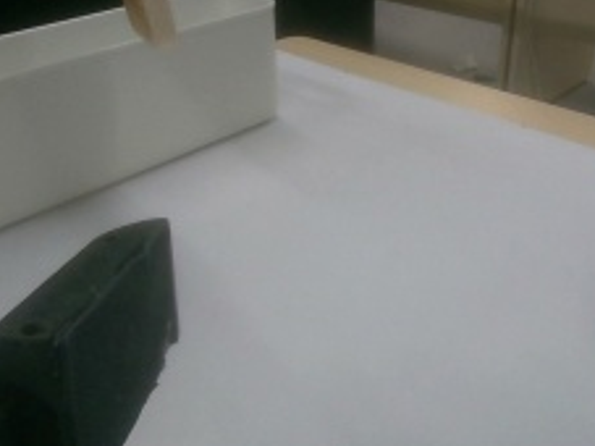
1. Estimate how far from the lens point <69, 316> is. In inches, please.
2.7
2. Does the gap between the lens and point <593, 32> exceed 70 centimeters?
Yes.
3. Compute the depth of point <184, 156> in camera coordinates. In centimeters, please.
44.4
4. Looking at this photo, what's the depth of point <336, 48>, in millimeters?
663
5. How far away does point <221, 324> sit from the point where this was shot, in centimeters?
29.0
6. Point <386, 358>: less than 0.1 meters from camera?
No.
